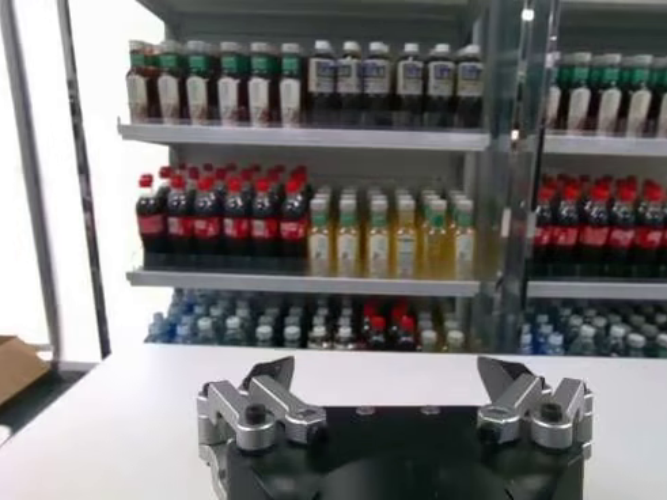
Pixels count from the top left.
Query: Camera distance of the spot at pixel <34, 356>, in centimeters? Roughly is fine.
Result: In this image, the depth of the spot at pixel <34, 356> is roughly 190 cm.
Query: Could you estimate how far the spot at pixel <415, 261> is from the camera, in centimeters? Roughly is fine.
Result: The camera sees the spot at pixel <415, 261> at a depth of 112 cm.
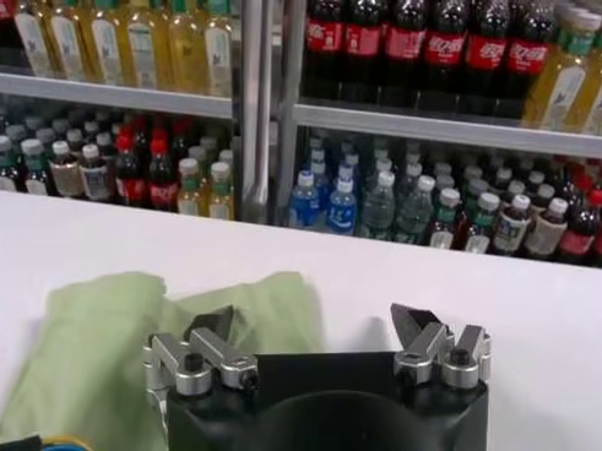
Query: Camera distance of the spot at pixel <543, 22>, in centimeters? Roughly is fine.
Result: In this image, the depth of the spot at pixel <543, 22> is roughly 66 cm.
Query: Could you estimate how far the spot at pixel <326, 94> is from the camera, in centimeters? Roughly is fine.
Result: The camera sees the spot at pixel <326, 94> at a depth of 77 cm.
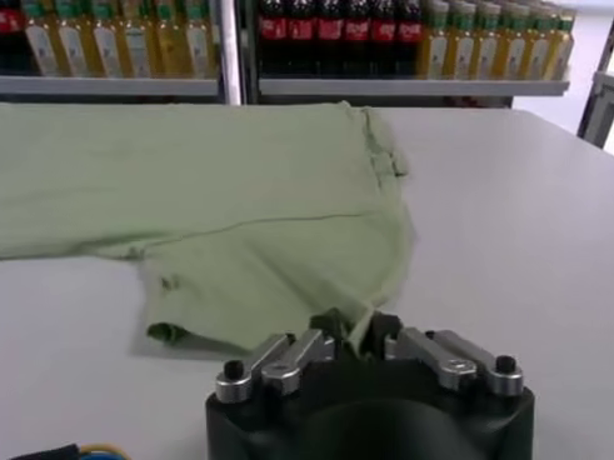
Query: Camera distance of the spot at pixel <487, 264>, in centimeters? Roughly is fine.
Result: In this image, the depth of the spot at pixel <487, 264> is roughly 29 cm.
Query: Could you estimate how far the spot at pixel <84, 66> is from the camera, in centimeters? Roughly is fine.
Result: The camera sees the spot at pixel <84, 66> at a depth of 108 cm.
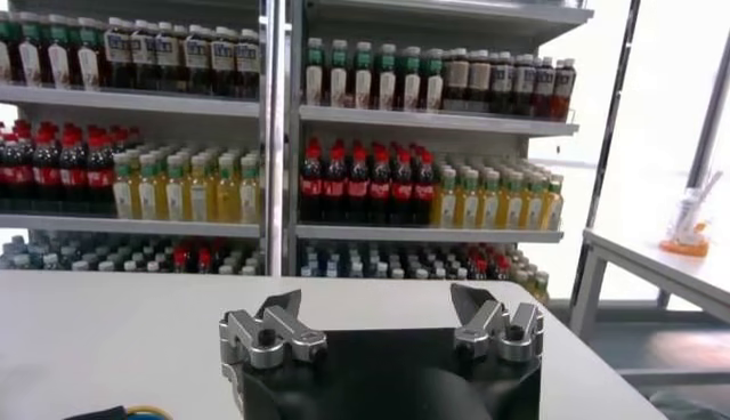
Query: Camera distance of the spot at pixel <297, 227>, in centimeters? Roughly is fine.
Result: In this image, the depth of the spot at pixel <297, 227> is roughly 114 cm.
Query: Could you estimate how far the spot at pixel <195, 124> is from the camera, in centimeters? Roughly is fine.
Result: The camera sees the spot at pixel <195, 124> at a depth of 138 cm.
